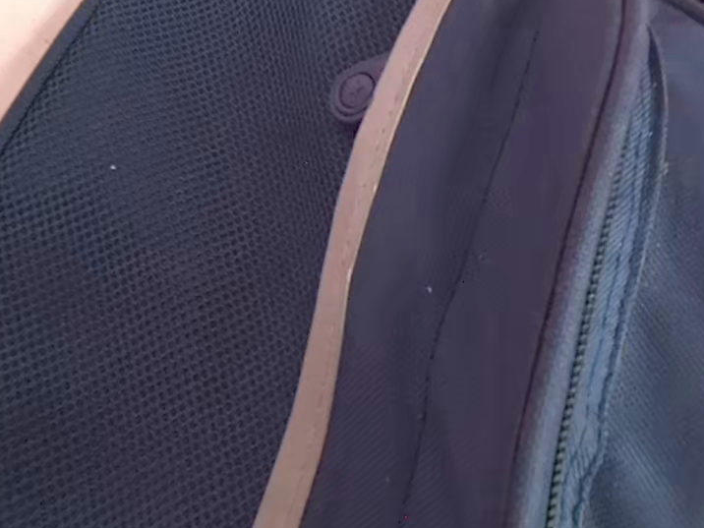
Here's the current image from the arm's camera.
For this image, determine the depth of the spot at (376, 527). ~13.8 cm
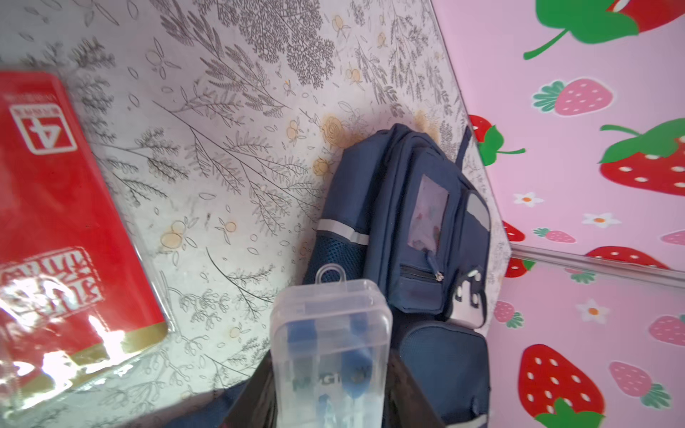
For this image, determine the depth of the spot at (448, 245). ~31.9 cm
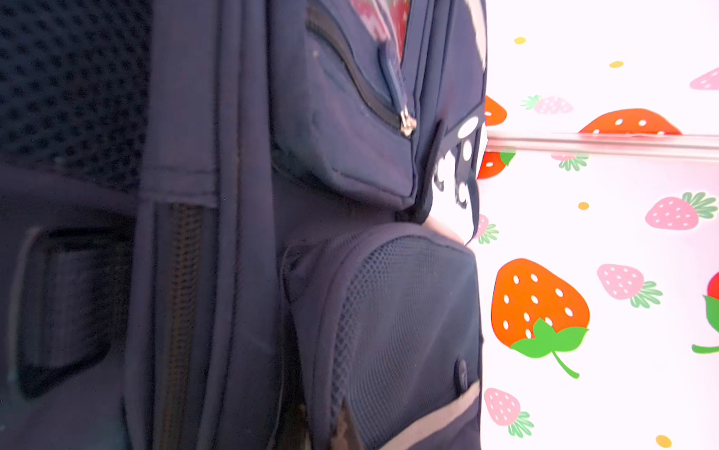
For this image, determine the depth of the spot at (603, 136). ~70.4 cm
